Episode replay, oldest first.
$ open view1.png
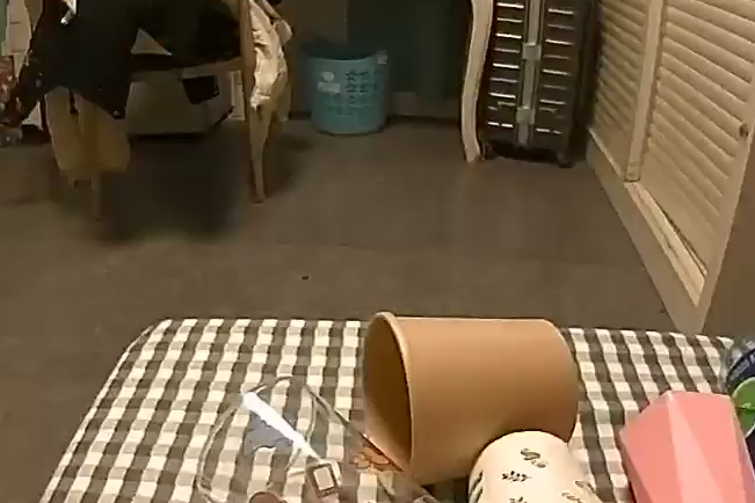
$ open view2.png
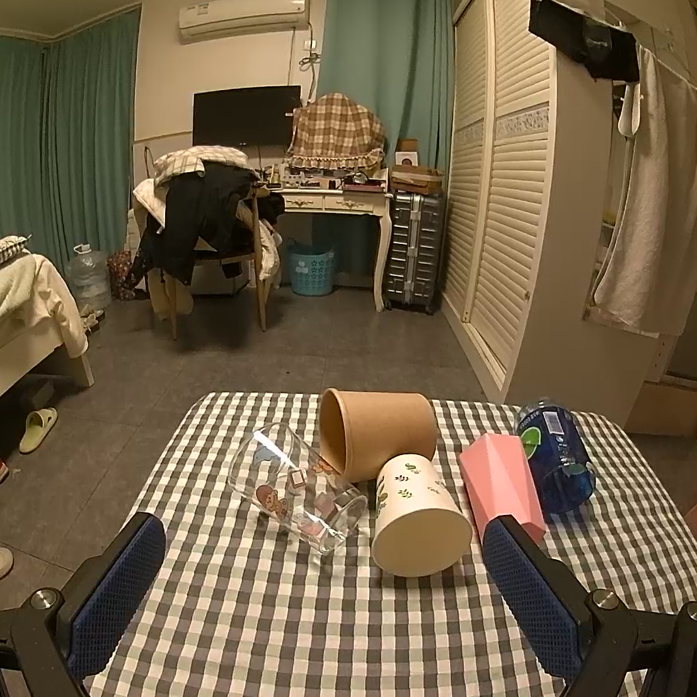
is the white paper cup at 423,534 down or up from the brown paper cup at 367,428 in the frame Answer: down
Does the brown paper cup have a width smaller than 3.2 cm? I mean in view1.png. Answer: No
